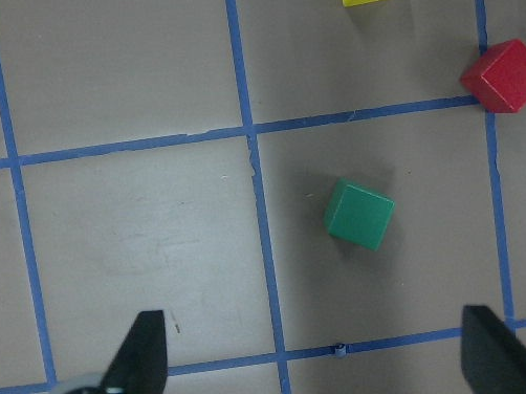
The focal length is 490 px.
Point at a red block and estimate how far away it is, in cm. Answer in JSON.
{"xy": [507, 74], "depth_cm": 43.7}
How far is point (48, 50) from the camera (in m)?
0.479
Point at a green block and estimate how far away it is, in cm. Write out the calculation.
Location: (358, 213)
Opposite edges: (329, 204), (386, 226)
Apparent size = √((386 − 329)² + (226 − 204)²) = 61 px
Real size ≈ 5.5 cm
Depth = focal length × real size / apparent size = 490 × 5.5 / 61 = 44.2 cm
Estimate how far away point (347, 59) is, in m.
0.483
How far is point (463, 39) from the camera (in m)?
0.483
